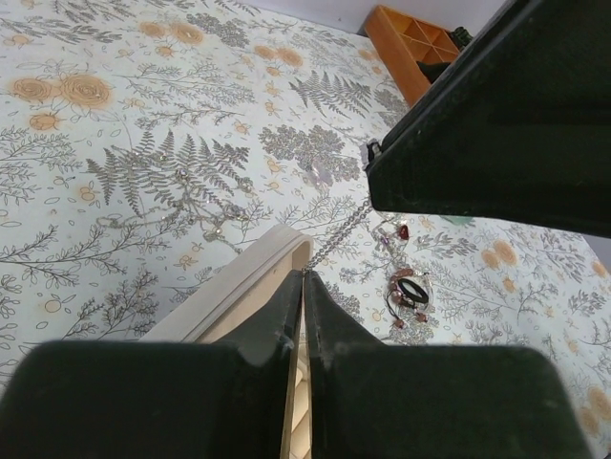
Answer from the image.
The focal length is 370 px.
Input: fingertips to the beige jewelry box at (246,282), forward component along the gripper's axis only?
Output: approx. 1.7cm
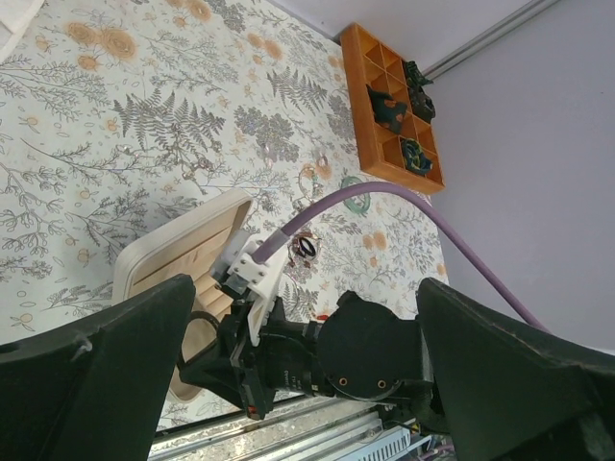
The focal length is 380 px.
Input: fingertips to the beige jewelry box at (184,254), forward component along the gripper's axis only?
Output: approx. 15.6cm
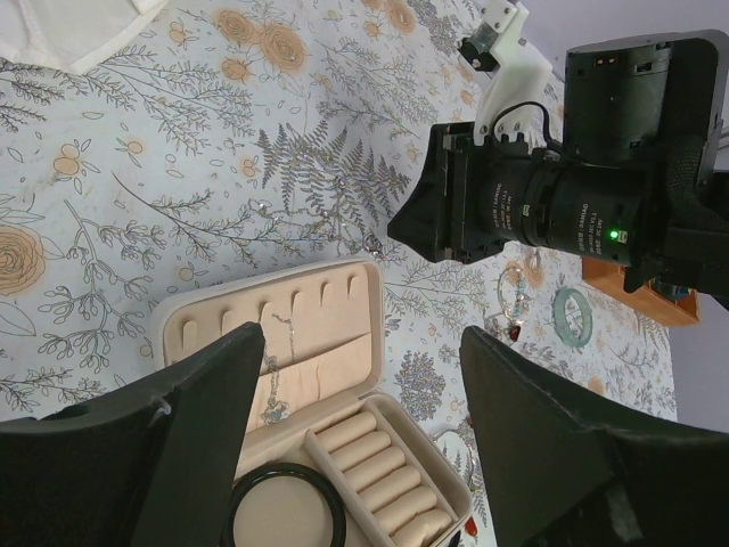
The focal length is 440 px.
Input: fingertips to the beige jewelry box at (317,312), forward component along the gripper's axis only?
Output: approx. 9.6cm
